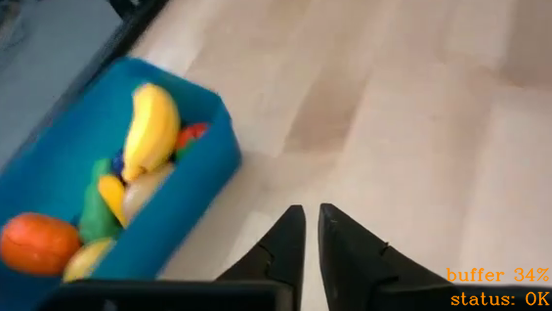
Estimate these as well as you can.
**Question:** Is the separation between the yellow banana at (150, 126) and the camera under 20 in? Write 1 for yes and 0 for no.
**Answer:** 1

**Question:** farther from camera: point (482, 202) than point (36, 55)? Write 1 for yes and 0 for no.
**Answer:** 0

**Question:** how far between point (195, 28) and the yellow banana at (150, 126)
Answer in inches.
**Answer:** About 7.5 in.

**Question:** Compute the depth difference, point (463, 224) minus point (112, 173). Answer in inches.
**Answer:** I'd say -2.0 in.

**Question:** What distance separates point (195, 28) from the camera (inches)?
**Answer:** Looks like 14.7 in.

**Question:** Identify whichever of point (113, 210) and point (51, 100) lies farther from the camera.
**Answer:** Probably point (51, 100).

